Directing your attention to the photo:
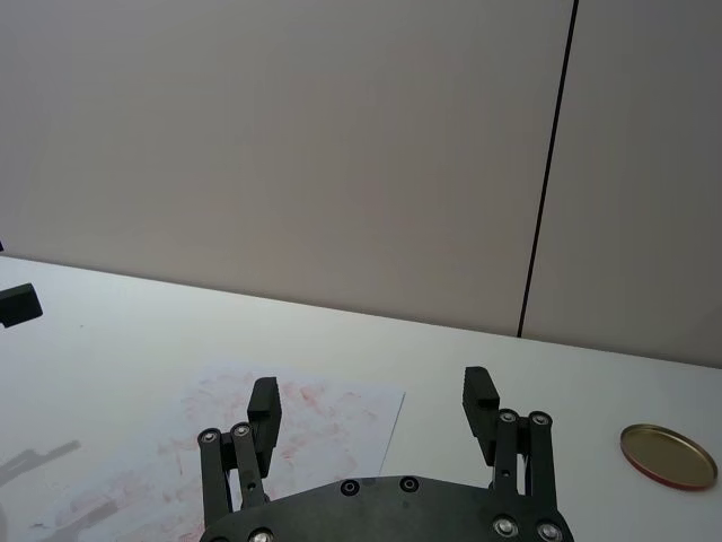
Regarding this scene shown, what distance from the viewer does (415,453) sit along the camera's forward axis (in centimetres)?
36.5

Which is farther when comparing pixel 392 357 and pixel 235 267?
pixel 235 267

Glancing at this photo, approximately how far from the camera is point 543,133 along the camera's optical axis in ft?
1.434

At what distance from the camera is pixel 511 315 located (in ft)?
1.710

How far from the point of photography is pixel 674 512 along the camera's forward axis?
319mm

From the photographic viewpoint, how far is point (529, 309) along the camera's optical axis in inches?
20.17

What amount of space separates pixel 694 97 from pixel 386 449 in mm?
409

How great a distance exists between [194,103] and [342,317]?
12.43 inches

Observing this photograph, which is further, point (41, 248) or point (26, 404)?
point (41, 248)

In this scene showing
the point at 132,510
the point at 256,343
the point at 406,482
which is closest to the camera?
the point at 406,482

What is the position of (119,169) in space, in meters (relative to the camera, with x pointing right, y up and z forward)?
(-0.326, 0.138, 0.599)

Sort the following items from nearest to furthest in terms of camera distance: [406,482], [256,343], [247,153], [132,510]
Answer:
[406,482] < [132,510] < [256,343] < [247,153]

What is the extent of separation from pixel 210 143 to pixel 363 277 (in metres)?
0.251

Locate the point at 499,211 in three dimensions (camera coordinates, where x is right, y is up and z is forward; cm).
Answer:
(15.1, 6.4, 47.9)

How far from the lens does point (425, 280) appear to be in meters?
0.536

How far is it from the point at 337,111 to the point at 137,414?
362 millimetres

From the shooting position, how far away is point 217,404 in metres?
0.408

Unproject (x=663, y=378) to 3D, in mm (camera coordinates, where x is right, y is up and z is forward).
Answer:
(314, -111, 454)

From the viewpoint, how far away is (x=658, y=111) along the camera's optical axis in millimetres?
402

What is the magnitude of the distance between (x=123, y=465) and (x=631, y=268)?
1.659ft

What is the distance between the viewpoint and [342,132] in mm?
494

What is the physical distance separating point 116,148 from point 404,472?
21.18 inches

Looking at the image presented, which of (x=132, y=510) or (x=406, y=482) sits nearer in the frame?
(x=406, y=482)
